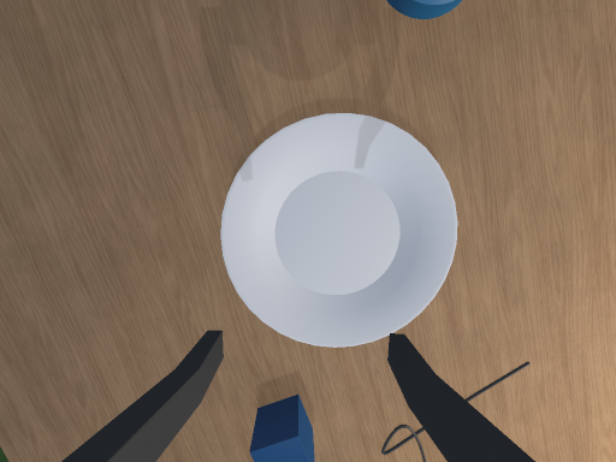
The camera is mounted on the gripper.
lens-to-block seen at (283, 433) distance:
9.0 inches
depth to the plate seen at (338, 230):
9.4 inches
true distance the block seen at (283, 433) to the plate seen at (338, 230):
7.7 inches
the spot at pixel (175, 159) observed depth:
8.9 inches
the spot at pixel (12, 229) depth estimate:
9.1 inches
